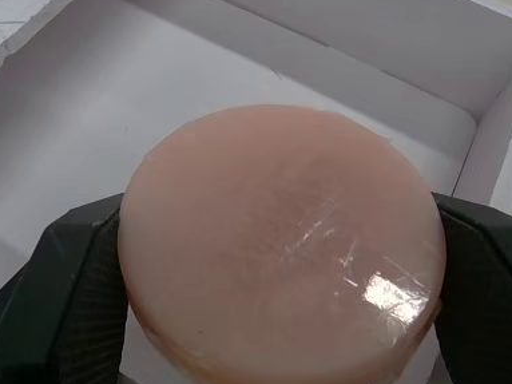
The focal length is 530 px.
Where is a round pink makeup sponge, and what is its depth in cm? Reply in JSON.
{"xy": [282, 236], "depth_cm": 8.5}
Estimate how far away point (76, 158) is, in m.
0.156
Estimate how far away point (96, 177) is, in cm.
15.2
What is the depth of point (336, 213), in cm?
8.7
